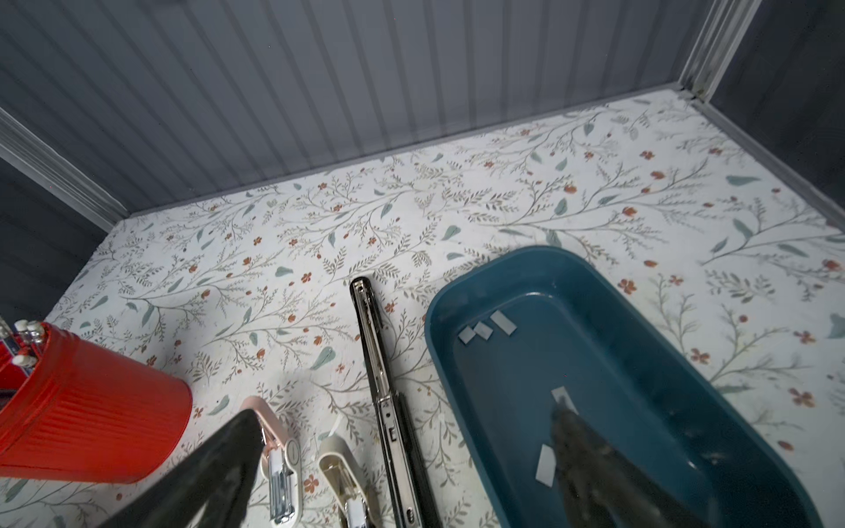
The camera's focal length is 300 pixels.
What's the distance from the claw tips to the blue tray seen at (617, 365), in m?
0.261 metres

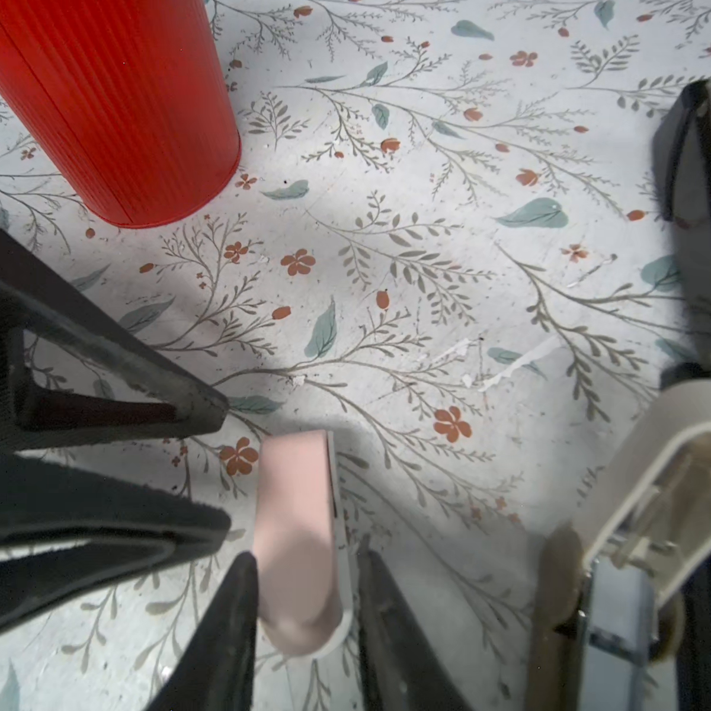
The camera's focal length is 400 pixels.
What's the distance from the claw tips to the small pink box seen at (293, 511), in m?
0.021 metres

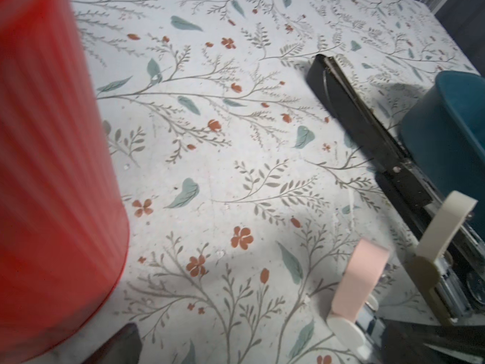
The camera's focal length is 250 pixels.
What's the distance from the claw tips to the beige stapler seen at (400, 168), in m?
0.213 metres

